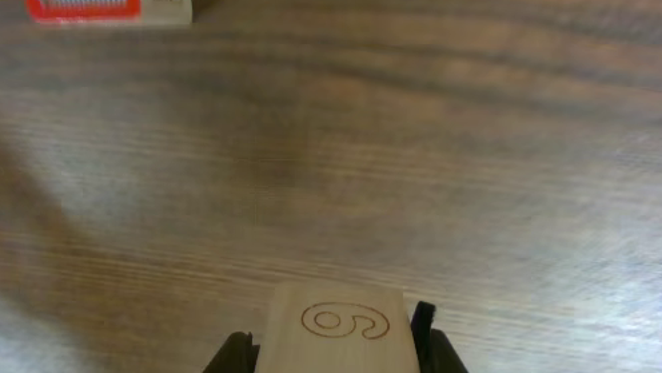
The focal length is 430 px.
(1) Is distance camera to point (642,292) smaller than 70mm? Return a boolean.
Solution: False
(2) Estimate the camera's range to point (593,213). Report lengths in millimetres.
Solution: Around 134mm
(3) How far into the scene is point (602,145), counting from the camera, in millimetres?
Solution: Around 128mm
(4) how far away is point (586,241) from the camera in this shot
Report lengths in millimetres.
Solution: Around 137mm
